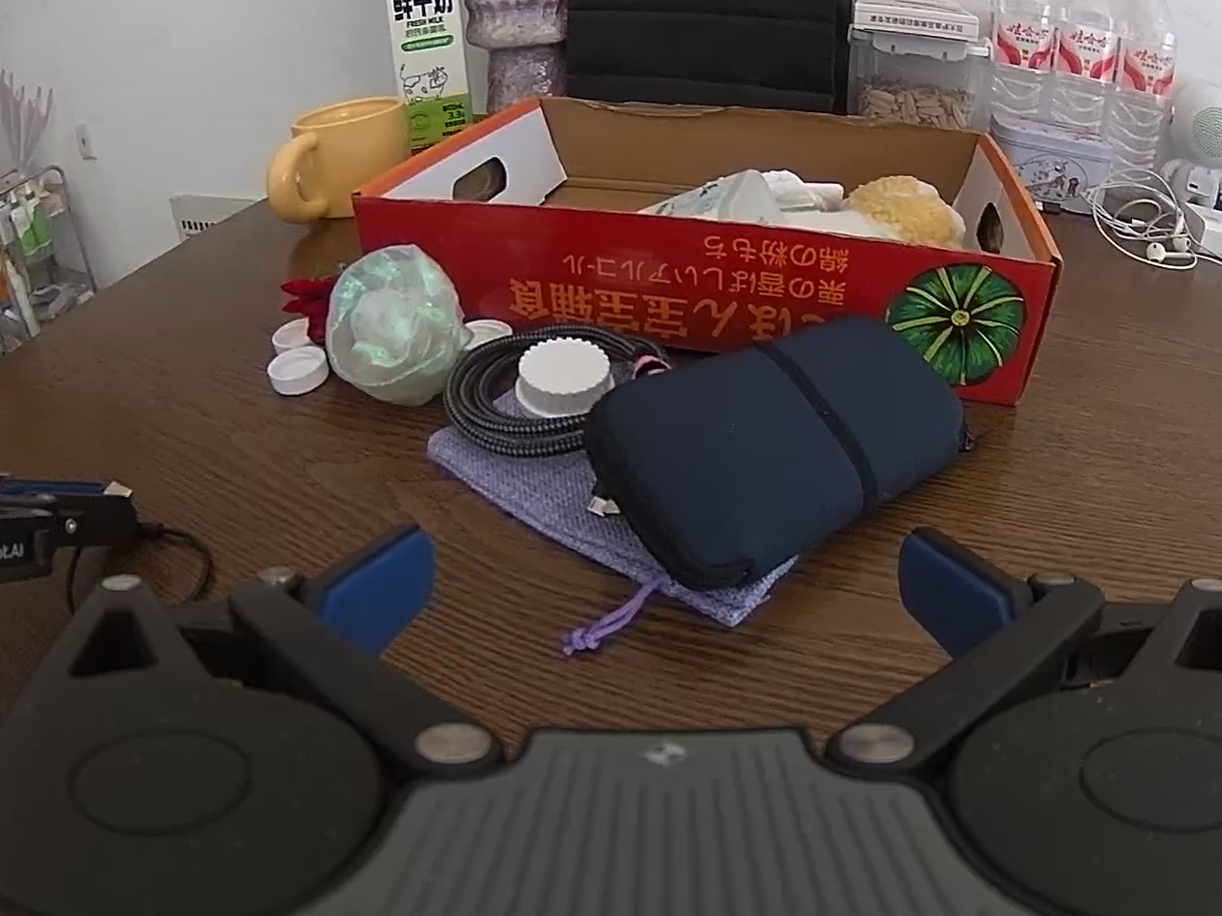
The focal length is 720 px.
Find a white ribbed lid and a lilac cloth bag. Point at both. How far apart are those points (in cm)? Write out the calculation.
White ribbed lid: pixel (562, 373), depth: about 28.5 cm
Lilac cloth bag: pixel (546, 495), depth: about 24.6 cm
Gap in the image plane: about 4.2 cm
Depth gap = 28.5 - 24.6 = 3.9 cm
Total distance = sqrt(gap in the image plane^2 + depth gap^2) = sqrt(4.2^2 + 3.9^2) = 5.7 cm
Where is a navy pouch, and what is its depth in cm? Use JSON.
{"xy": [734, 460], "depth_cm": 20.8}
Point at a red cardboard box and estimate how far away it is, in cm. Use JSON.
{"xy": [637, 268], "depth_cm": 30.6}
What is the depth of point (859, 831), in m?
0.04
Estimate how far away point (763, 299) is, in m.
0.30
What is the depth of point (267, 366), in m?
0.33
